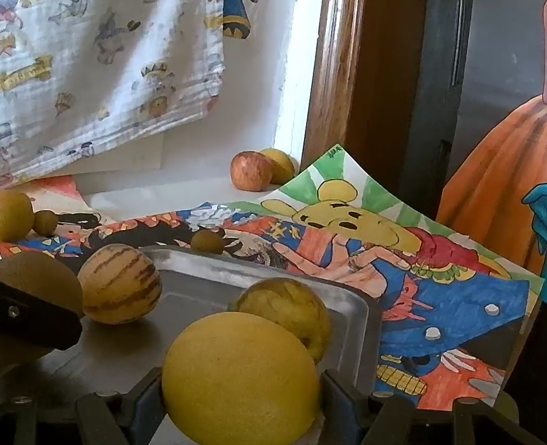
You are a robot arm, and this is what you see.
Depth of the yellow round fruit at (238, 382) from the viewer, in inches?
Approx. 4.2in

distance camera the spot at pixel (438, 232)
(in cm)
Approx. 50.3cm

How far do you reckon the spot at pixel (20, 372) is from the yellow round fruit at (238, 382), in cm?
Approx. 14.4cm

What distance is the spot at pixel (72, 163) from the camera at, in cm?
Approx. 44.2cm

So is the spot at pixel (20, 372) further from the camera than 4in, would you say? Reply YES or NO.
YES

